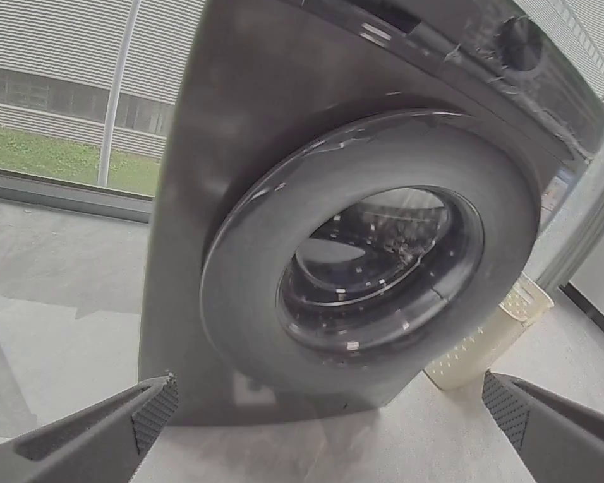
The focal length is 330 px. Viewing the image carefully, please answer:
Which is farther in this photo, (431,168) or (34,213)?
(34,213)

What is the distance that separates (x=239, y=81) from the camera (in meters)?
0.250

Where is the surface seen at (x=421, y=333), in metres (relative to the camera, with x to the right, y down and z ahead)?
(0.203, 0.161, 0.538)

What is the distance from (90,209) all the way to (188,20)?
2.210 feet

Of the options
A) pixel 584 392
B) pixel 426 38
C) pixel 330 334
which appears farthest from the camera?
pixel 584 392

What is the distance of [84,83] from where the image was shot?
0.806 m

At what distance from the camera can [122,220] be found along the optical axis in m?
1.032

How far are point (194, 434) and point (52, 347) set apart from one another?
14.06 inches

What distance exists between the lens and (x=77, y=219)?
3.080 ft

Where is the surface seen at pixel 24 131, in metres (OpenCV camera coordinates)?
(-0.885, -0.328, 0.824)

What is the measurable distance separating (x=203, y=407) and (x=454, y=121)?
0.608 m

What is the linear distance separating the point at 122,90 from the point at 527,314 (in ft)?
4.968

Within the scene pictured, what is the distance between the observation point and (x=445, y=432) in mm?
806

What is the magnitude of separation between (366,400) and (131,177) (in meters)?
0.983

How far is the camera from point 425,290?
1.783ft

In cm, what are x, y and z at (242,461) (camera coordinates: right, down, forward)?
(-12.2, 44.2, 59.2)

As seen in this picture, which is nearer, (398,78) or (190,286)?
(398,78)

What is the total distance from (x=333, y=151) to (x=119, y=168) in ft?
3.195

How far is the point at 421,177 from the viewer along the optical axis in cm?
33.8

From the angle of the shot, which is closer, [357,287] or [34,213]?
[357,287]

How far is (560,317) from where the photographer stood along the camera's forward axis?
5.671ft

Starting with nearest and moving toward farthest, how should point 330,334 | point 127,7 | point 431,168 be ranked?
point 431,168
point 330,334
point 127,7

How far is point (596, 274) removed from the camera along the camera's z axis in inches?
75.03
